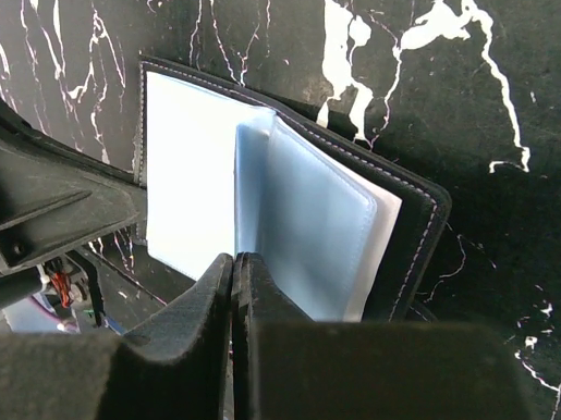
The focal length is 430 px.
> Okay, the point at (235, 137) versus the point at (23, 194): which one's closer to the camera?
Of the point at (235, 137) and the point at (23, 194), the camera is closer to the point at (235, 137).
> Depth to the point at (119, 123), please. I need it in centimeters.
In camera coordinates, the point at (119, 123) has a depth of 24.5 centimetres.
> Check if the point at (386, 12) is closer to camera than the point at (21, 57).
Yes.
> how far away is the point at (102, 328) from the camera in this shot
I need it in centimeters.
Looking through the camera, the point at (102, 328) is about 36.8 centimetres away.
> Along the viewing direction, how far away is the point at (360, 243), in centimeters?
The distance between the lens and the point at (360, 243) is 13.7 centimetres.
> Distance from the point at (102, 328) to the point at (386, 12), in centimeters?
distance from the point at (386, 12) to the point at (102, 328) is roughly 34.5 centimetres
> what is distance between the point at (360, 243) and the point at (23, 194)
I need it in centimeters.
A straight line from the point at (360, 243) to the point at (23, 194) would be 16.9 centimetres long.
